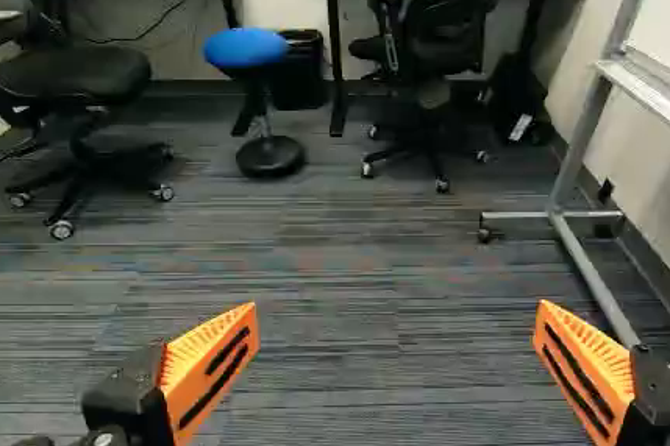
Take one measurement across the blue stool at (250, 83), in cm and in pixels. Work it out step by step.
Actual span: about 60.5 cm
Opposite edges: (242, 28), (265, 176)
Apparent span = sqrt((265 - 242)^2 + (176 - 28)^2) = 150 px
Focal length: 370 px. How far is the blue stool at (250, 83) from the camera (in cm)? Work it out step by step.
Depth = focal length * actual span / apparent span = 370 * 60.5 / 150 = 149.2 cm
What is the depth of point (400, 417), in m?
0.963
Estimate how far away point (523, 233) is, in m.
1.497
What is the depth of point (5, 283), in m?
1.273
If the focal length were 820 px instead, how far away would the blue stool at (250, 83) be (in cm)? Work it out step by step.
Depth = focal length * actual span / apparent span = 820 * 60.5 / 150 = 330.7 cm
